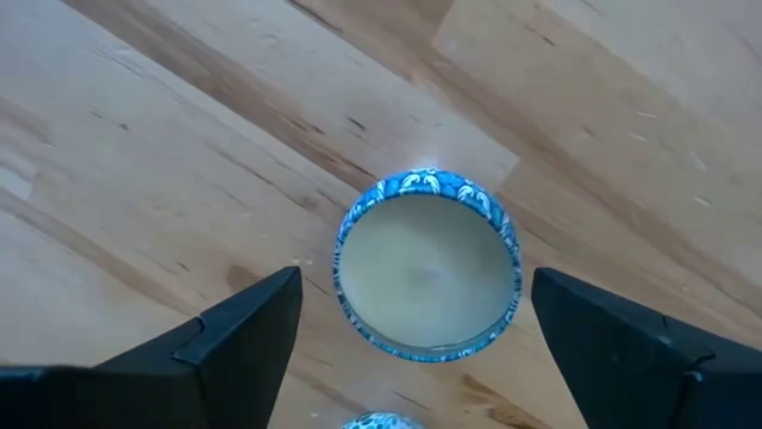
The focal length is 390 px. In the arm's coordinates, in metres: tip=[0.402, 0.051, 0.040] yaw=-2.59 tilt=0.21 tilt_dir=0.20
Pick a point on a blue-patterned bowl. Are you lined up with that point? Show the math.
Blue-patterned bowl: at (435, 182)
Spot straight below the gripper: (438, 228)
Gap right in the picture ≈ 0.000 m
Gap up in the picture ≈ 0.026 m
Picture right, in the arm's axes = (cos(yaw), sin(yaw)) = (cos(-2.59), sin(-2.59)) = (-0.852, -0.524)
Picture up, in the arm's axes = (-sin(yaw), cos(yaw)) = (0.524, -0.852)
Move = gap right × picture right + gap up × picture up = 0.000 × (-0.852, -0.524) + 0.026 × (0.524, -0.852) = (0.014, -0.022) m
Goal = tip + move = (0.402, 0.051) + (0.014, -0.022) = (0.416, 0.029) m
Distance to move = √(0.014² + (-0.022)²) = 0.026 m
Lined up (within 0.02 m)? 0.026 ≥ 0.02, so no
